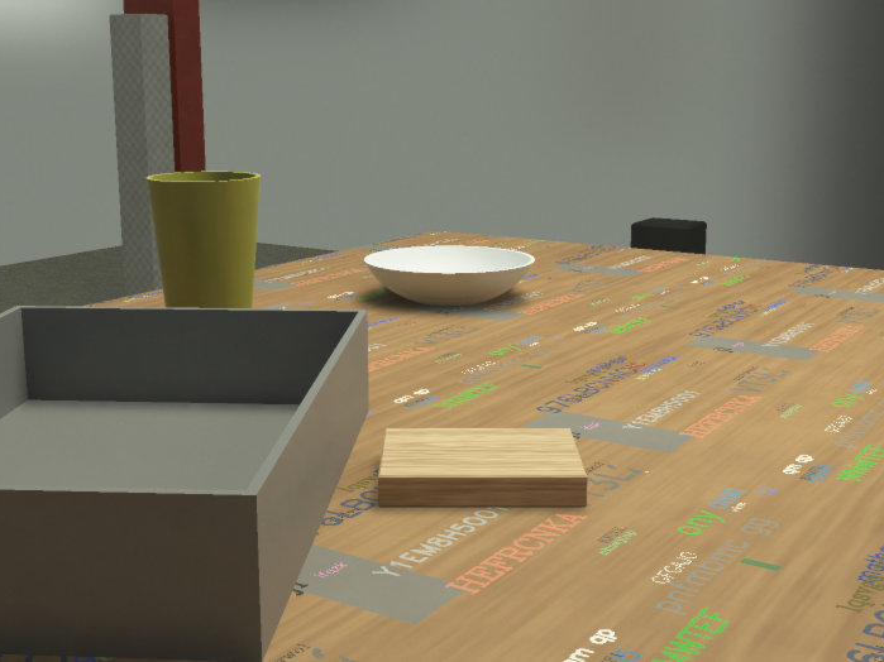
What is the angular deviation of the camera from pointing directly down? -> ~77°
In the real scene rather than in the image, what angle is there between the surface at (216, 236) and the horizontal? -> ~85°
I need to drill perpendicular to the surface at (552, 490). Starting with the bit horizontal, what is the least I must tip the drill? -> ~0°
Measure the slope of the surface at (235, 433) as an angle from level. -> ~0°
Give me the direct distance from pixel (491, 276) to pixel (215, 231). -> ~0.237 m
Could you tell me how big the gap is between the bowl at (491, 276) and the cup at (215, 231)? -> ~0.138 m
